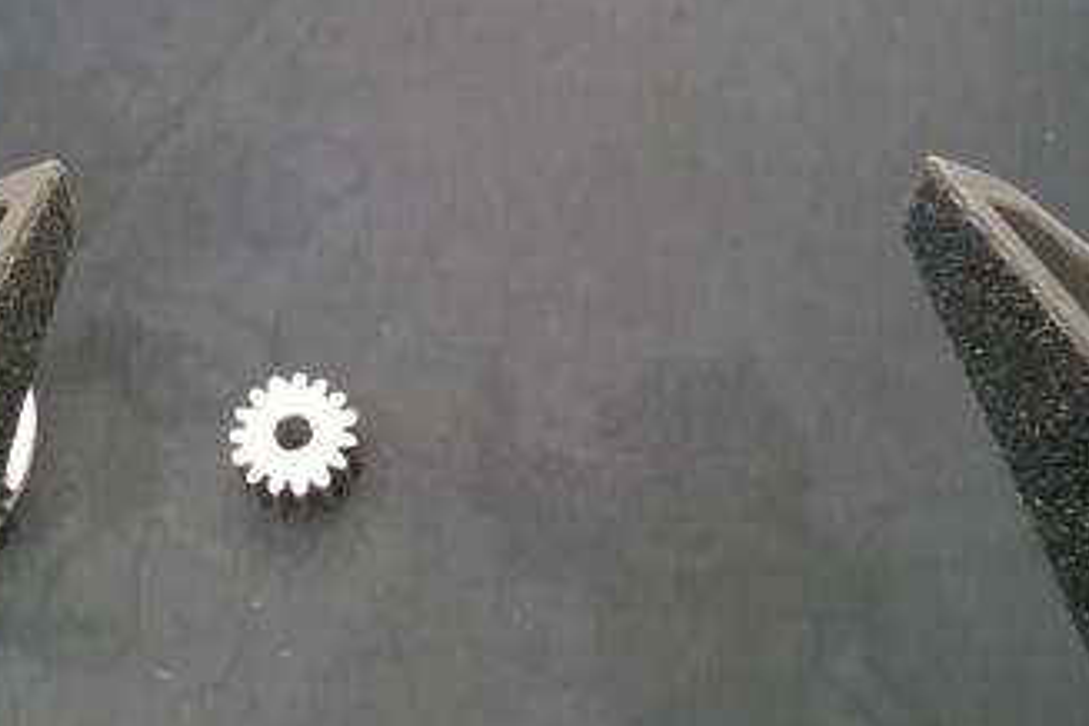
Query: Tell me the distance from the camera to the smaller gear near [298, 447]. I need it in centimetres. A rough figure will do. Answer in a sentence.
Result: The image puts the smaller gear near [298, 447] at a depth of 45 cm.
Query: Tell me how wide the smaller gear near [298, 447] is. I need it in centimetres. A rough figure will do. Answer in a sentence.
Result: From the image, the width of the smaller gear near [298, 447] is estimated at 5 cm.
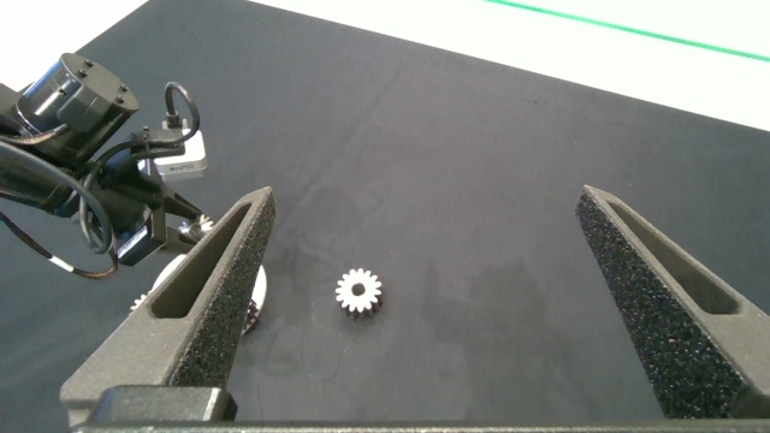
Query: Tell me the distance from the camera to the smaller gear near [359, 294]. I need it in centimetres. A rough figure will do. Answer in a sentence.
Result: The image puts the smaller gear near [359, 294] at a depth of 45 cm.
